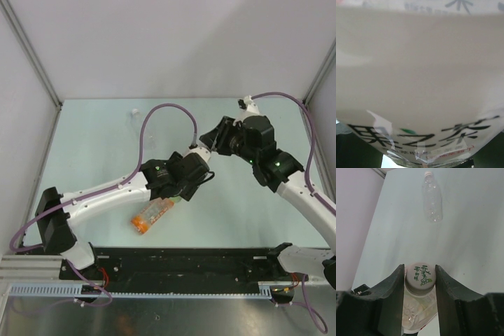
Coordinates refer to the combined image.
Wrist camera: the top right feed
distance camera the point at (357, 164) 34 millimeters.
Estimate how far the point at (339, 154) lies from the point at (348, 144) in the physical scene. 2 millimeters.
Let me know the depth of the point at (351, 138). 34 millimeters.
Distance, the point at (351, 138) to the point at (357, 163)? 5 millimeters.
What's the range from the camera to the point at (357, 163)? 34 millimeters.
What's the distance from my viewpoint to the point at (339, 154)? 32 millimeters.
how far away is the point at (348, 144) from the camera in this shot 33 millimeters.
